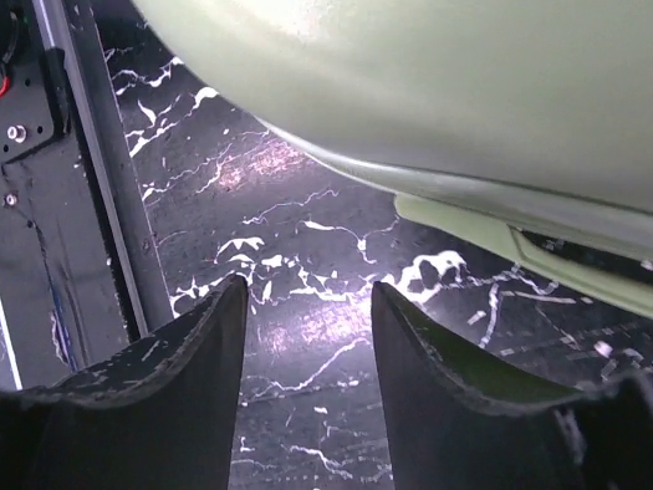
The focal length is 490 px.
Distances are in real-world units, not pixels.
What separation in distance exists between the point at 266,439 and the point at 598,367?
0.679 feet

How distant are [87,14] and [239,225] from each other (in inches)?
8.25

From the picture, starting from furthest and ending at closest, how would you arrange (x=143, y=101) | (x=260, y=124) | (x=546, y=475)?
(x=143, y=101) > (x=260, y=124) > (x=546, y=475)

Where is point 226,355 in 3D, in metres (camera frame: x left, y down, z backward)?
(0.024, 0.026, -0.117)

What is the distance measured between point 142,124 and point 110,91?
4.2 centimetres

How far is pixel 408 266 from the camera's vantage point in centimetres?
29.1

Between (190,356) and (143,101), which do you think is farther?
(143,101)

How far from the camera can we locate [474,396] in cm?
6.6

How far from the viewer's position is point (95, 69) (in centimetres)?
36.3

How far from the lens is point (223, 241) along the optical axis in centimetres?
33.1

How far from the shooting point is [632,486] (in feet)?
0.118

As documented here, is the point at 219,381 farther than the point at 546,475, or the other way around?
the point at 219,381

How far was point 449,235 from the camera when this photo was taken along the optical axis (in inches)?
11.10

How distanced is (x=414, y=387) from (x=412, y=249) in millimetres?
202

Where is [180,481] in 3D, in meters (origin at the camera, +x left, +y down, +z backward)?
(0.024, 0.039, -0.079)

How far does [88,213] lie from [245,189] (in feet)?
0.447

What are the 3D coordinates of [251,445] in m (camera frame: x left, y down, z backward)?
(0.051, 0.137, -0.333)

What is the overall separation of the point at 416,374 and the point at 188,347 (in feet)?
0.139

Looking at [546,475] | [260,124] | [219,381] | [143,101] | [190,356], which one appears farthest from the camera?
[143,101]

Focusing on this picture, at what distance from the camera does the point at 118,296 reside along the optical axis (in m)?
0.362

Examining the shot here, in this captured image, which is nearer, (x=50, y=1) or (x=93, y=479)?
(x=93, y=479)

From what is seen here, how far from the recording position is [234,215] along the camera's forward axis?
0.328 meters

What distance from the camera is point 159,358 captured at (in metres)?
0.086
